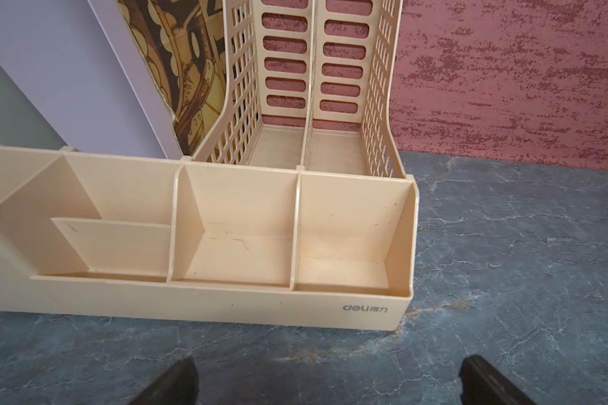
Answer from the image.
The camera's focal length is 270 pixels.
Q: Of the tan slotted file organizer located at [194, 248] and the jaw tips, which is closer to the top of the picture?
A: the tan slotted file organizer located at [194, 248]
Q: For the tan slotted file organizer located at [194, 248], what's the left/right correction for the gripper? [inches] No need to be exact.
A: 4 left
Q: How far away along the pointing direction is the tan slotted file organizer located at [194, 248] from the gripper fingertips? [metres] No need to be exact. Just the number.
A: 0.12
